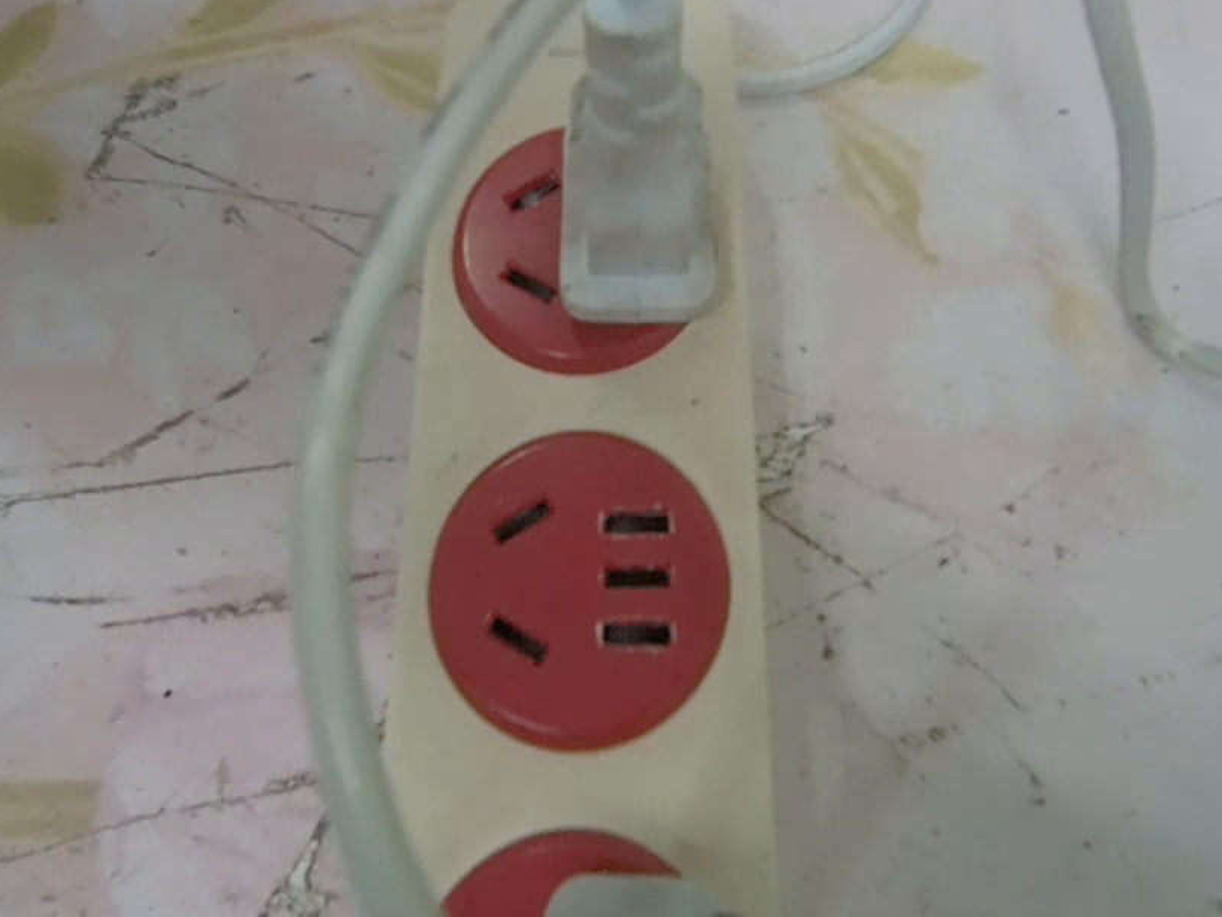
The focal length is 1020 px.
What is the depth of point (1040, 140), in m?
0.181
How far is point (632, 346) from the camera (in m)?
0.137
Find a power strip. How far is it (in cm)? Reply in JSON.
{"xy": [525, 814], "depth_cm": 11.7}
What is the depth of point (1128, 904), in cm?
13.6
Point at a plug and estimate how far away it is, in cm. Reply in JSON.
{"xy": [637, 258], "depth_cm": 12.6}
